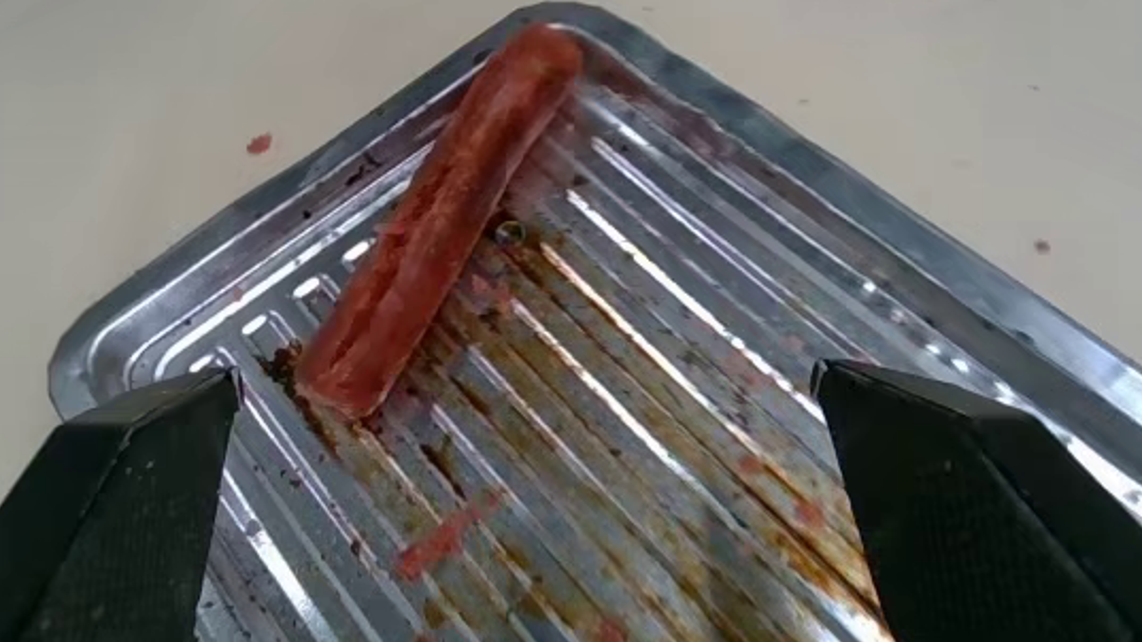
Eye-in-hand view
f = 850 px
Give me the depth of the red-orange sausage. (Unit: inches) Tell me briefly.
Depth: 6 inches.
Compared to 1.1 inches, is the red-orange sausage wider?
nope
